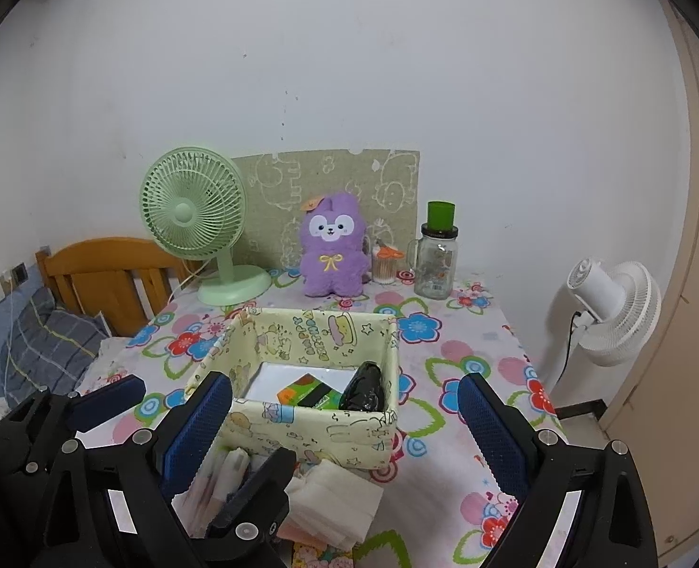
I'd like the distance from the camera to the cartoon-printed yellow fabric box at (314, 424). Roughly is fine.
Somewhere near 22cm.

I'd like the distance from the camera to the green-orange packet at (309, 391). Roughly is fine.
Somewhere near 32cm.

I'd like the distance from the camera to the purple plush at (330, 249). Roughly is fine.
Somewhere near 57cm.

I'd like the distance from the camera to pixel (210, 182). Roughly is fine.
Somewhere near 42cm.

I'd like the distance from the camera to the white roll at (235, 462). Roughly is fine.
Somewhere near 24cm.

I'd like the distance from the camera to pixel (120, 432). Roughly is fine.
Somewhere near 26cm.

